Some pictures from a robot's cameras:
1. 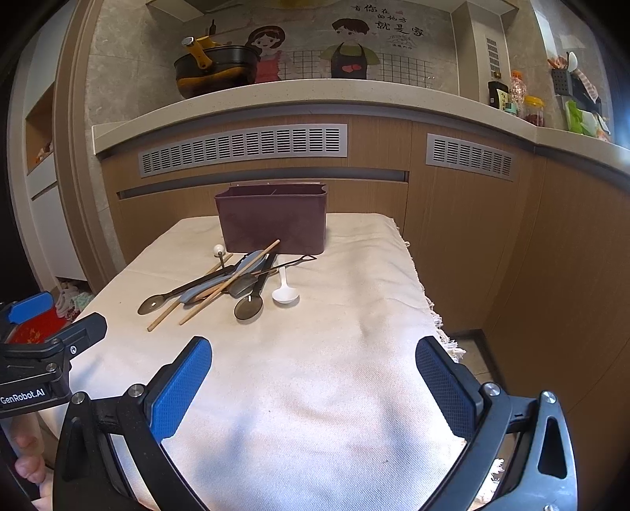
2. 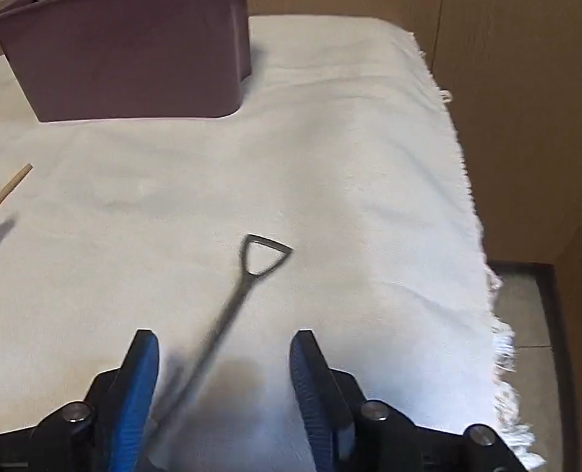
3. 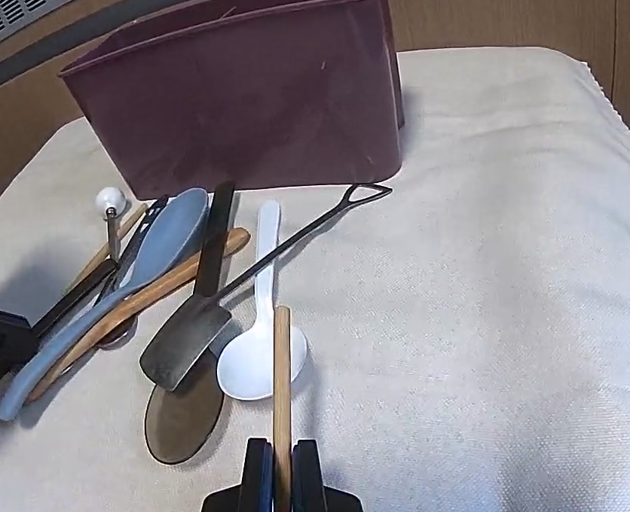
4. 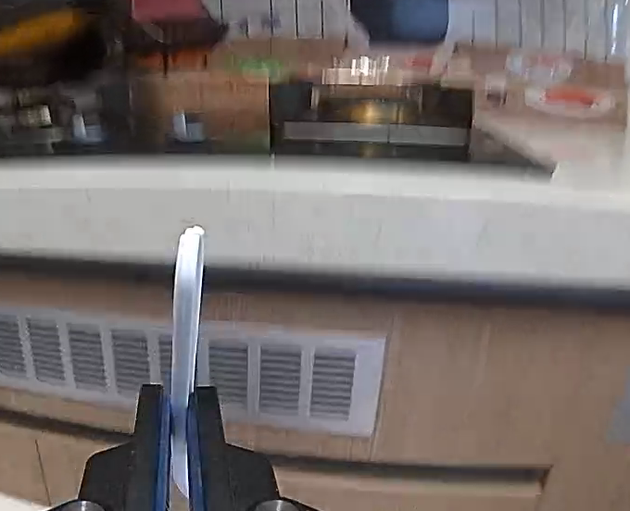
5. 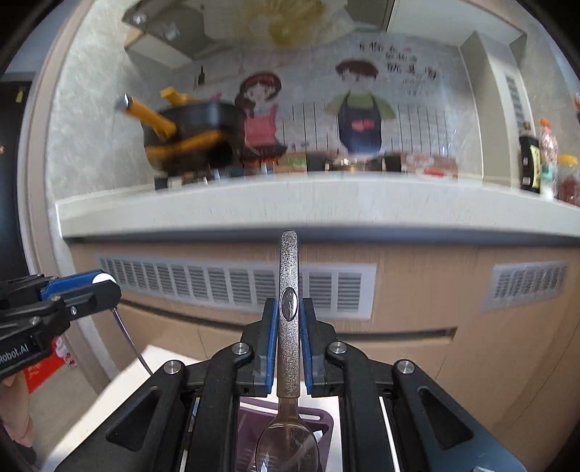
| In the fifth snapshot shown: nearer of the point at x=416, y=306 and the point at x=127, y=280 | point at x=416, y=306 |
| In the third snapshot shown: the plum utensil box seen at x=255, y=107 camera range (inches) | 9.0 |
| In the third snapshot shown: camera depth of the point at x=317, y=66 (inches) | 8.1 |
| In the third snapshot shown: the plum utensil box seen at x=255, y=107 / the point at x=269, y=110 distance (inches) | 0.3 |
